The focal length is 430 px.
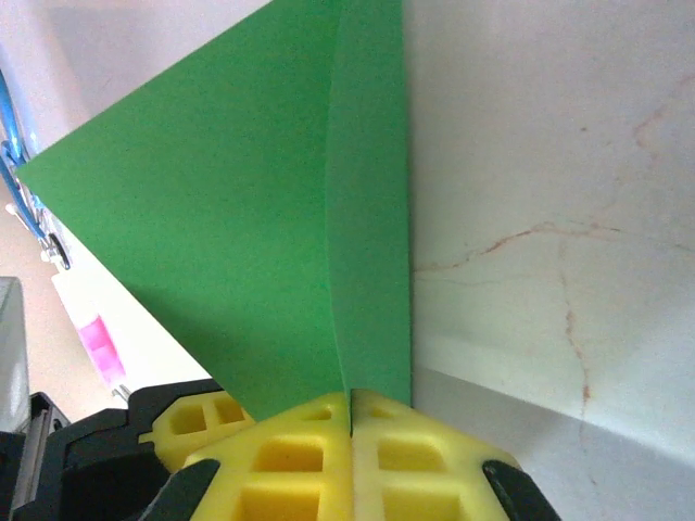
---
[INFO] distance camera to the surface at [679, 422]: 2.9 inches
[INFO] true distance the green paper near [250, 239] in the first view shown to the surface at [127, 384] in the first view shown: 20.0 inches
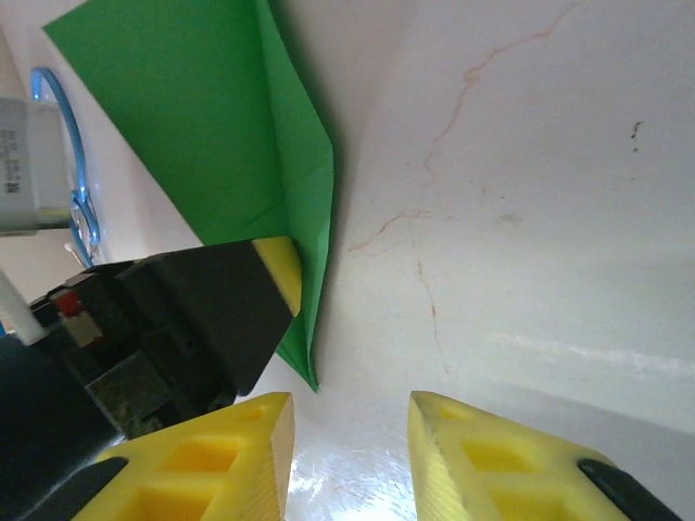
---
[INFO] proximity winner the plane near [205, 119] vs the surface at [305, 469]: the plane near [205, 119]
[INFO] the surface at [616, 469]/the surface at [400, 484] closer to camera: the surface at [616, 469]
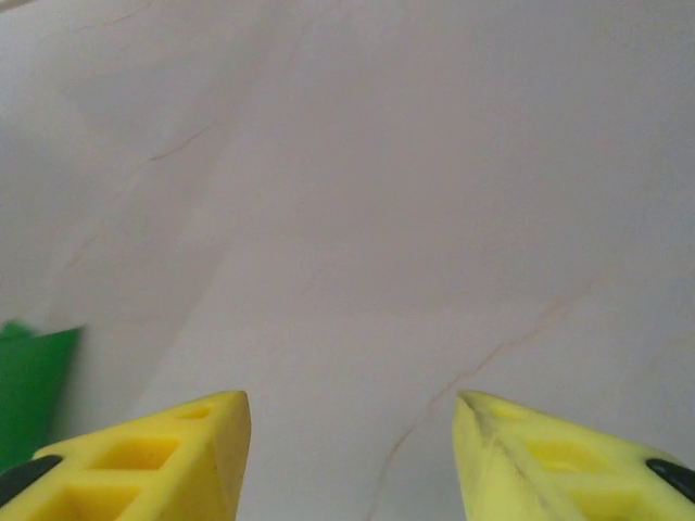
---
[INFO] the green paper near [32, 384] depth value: 10.1 inches
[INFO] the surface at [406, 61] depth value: 11.2 inches
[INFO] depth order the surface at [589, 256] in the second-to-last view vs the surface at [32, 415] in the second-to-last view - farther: the surface at [32, 415] in the second-to-last view
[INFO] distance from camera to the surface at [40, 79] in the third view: 14.9 inches
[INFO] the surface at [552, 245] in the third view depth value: 8.7 inches
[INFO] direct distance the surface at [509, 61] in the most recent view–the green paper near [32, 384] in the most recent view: 14.0 inches
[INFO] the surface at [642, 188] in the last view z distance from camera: 8.7 inches
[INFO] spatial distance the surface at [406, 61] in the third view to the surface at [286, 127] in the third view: 3.6 inches
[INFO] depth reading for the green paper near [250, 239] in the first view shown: 4.4 inches
